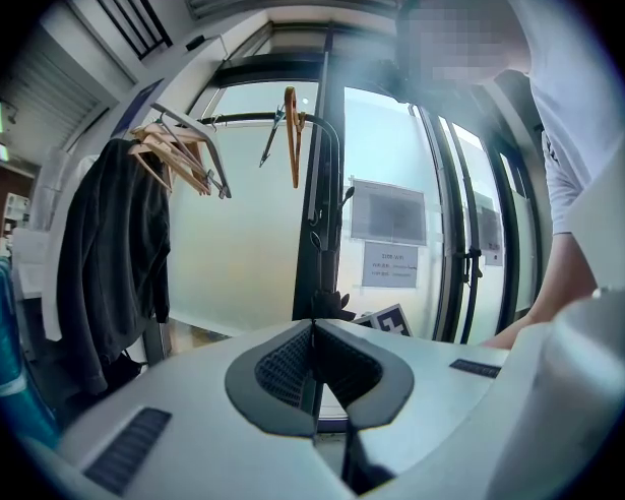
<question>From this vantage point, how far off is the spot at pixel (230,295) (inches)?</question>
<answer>I'd say 25.5 in.</answer>
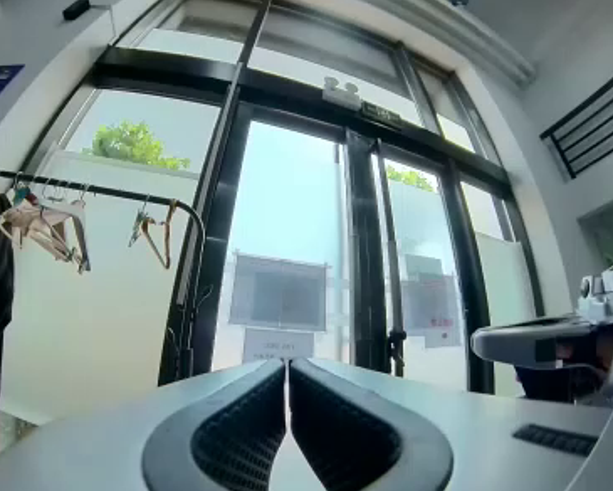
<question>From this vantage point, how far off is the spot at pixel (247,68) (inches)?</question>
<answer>I'd say 53.9 in.</answer>
